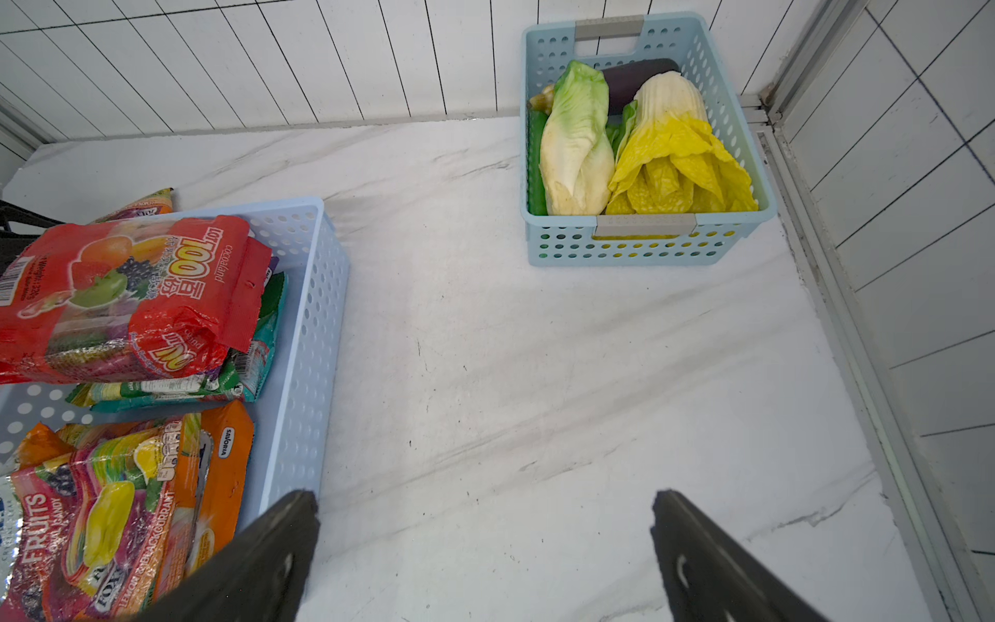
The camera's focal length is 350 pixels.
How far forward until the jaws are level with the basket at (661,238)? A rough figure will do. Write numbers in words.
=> Two hundred fifty-one millimetres
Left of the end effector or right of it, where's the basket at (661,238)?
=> Right
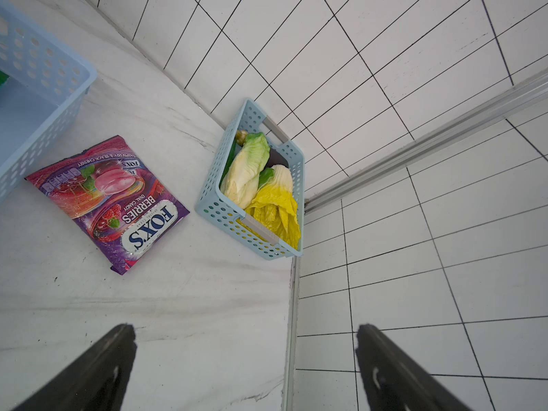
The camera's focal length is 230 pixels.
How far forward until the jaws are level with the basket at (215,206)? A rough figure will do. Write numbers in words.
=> Two hundred seventy-six millimetres
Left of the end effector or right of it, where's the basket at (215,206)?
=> Left
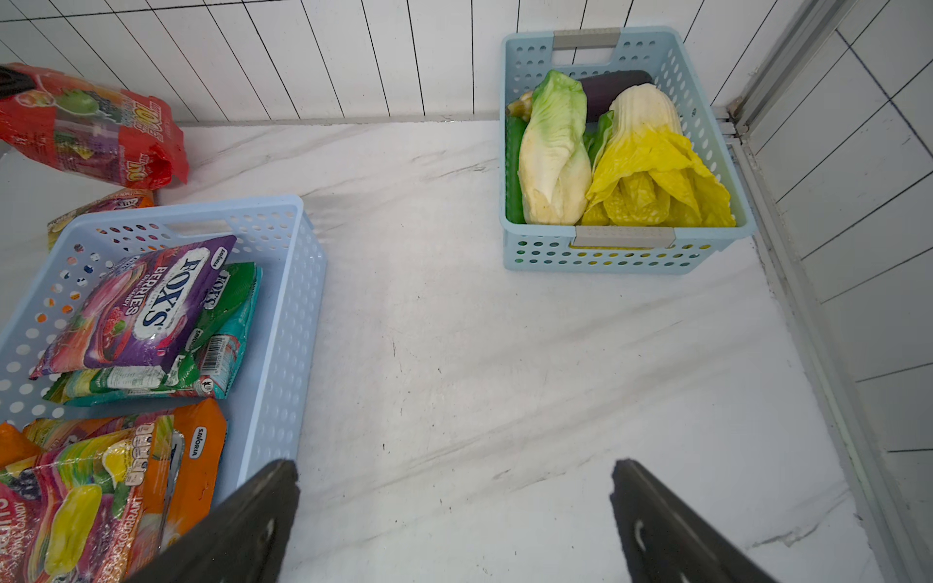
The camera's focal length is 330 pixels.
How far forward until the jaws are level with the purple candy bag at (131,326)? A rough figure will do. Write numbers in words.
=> One hundred eighty-one millimetres
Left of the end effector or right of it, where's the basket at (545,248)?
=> Right
